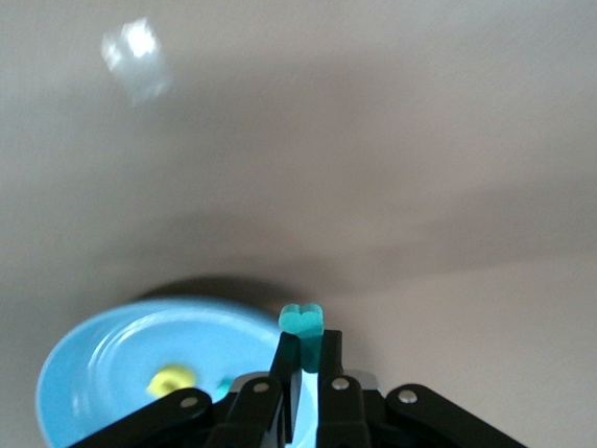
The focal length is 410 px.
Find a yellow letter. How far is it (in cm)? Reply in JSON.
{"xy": [170, 380], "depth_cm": 25.2}
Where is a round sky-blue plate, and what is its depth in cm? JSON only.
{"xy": [105, 354], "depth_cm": 25.0}
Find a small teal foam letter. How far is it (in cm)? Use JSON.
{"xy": [303, 320], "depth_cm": 15.0}
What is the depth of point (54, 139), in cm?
20.7
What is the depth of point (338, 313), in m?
0.239
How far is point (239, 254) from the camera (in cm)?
22.7
